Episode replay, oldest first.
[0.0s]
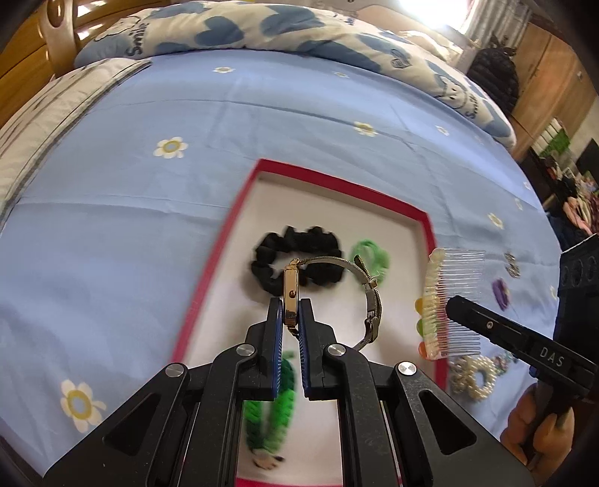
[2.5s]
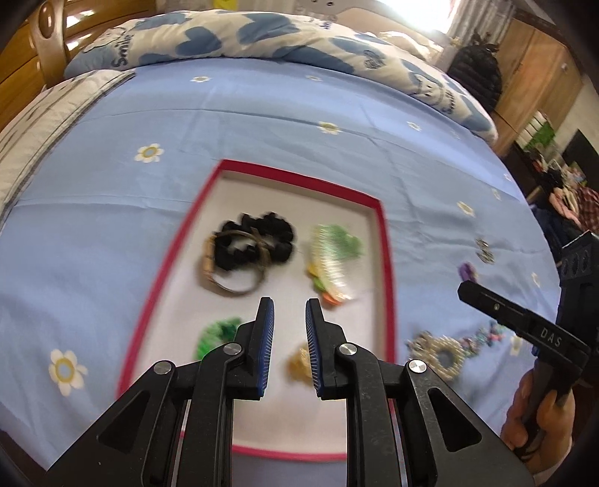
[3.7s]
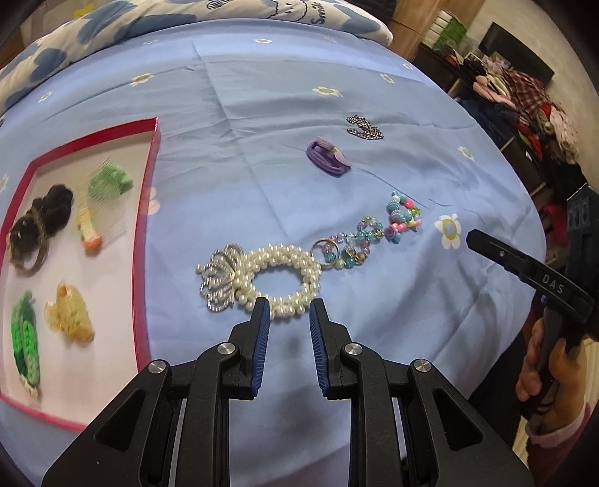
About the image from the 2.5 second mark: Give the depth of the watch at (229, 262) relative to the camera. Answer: approx. 20 centimeters
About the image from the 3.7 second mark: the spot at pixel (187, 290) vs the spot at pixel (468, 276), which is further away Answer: the spot at pixel (468, 276)
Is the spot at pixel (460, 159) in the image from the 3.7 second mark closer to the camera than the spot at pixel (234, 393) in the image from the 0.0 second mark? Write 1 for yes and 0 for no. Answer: 0
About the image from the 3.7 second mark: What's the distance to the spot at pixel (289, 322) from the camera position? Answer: approx. 16 centimeters
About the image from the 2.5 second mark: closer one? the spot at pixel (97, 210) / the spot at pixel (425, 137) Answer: the spot at pixel (97, 210)
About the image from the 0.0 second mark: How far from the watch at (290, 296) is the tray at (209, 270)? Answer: approx. 8 centimeters
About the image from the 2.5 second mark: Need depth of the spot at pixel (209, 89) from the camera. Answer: approx. 41 centimeters
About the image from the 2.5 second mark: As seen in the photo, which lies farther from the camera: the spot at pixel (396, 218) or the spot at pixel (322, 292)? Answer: the spot at pixel (396, 218)
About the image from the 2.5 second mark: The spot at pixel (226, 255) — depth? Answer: approx. 20 centimeters
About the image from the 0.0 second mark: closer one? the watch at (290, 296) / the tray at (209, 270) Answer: the watch
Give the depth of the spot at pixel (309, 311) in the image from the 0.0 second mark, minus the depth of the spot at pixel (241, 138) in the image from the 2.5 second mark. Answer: -22 centimeters
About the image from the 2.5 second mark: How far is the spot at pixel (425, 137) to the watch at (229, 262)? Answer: approx. 63 centimeters
